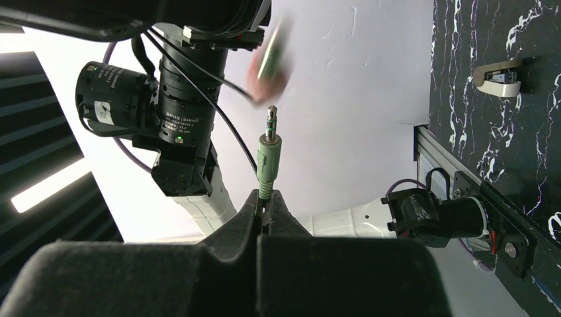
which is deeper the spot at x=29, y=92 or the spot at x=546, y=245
spot at x=29, y=92
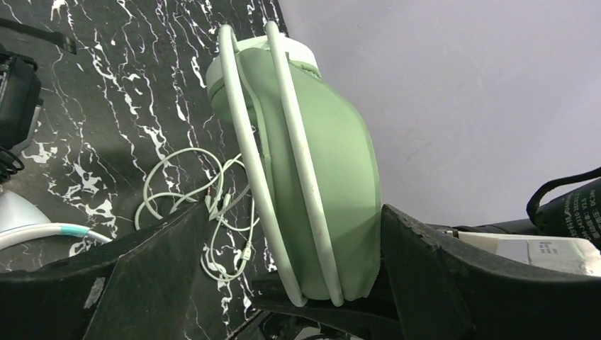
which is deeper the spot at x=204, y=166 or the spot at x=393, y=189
spot at x=393, y=189
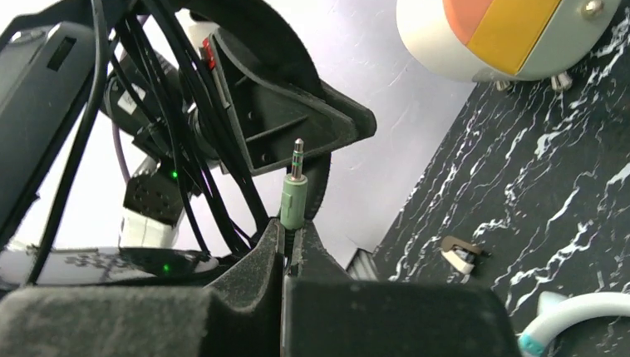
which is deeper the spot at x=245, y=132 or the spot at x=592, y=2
spot at x=592, y=2
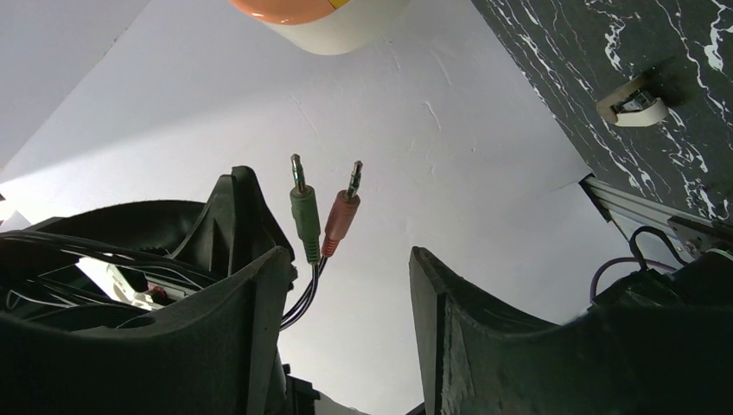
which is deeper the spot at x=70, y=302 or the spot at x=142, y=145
spot at x=142, y=145
